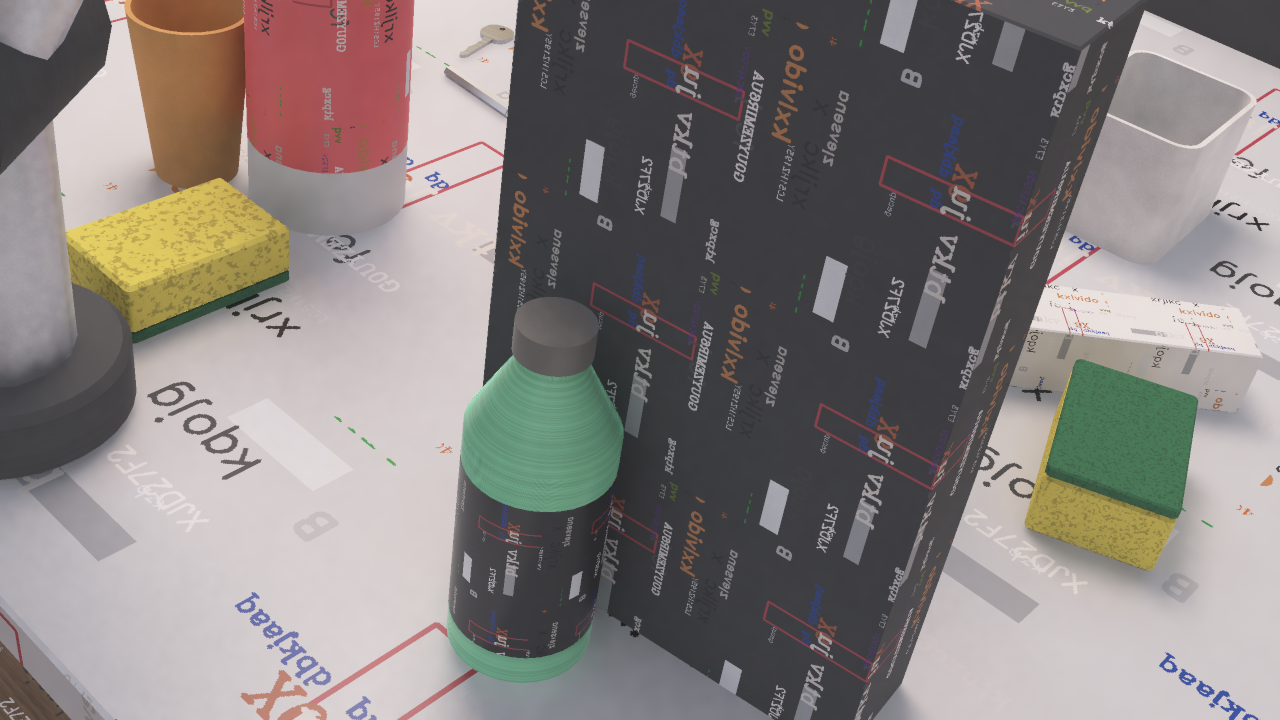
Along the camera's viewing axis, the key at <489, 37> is 1052 mm out.
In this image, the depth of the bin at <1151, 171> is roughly 903 mm.
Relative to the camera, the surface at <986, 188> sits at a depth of 452 mm.
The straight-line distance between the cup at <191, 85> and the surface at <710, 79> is 419 mm.
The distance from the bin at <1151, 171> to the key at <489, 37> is 446 mm.
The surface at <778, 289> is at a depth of 516 mm.
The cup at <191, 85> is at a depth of 816 mm.
